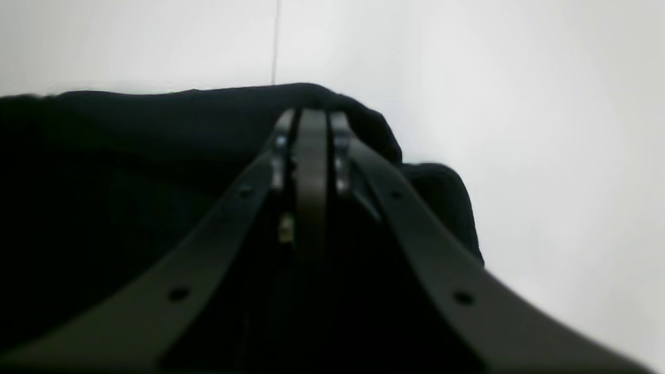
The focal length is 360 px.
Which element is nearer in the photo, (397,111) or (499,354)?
(499,354)

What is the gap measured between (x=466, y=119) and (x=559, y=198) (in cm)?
6.9

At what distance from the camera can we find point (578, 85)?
0.216 metres

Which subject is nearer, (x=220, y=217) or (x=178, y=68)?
(x=220, y=217)

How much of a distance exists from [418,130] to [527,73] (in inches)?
2.93

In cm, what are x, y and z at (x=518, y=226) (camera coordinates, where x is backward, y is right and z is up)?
(-21.5, 10.9, -2.2)

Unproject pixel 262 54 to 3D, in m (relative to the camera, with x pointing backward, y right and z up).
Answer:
(-0.253, -0.051, 0.096)

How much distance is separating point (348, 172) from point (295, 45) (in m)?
0.185

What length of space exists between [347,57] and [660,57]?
7.26 inches

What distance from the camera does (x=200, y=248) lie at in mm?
68

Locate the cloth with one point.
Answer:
(97, 162)

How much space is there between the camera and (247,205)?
81 mm

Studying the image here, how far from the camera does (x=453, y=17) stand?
0.233 m

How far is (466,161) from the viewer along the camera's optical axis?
22.3 centimetres

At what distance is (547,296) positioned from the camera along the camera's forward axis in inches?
8.23

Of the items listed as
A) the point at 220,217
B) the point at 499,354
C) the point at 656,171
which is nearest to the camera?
the point at 499,354

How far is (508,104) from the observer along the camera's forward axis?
222 mm

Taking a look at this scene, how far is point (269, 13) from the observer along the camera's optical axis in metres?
0.256
